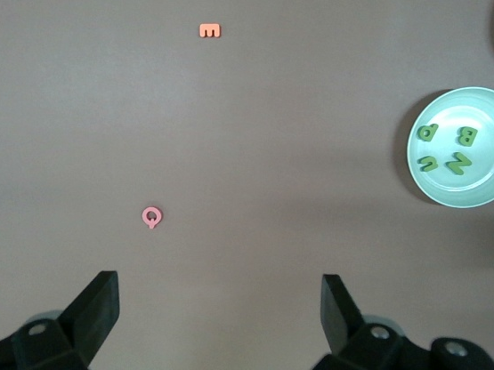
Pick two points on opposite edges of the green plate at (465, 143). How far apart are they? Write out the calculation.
True span ~ 19.7 cm
Edge pixels: (465, 88), (465, 207)
Span in pixels = 207 - 88 = 119 px
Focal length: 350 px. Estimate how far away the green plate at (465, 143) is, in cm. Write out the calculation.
Distance from the camera = focal length * true span / span in pixels = 350 * 19.7 / 119 = 57.9 cm
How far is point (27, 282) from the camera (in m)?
0.622
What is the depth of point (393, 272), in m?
0.614
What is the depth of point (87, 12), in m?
0.559
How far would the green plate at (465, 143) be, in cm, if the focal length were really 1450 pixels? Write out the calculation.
Distance from the camera = focal length * true span / span in pixels = 1450 * 19.7 / 119 = 240.0 cm
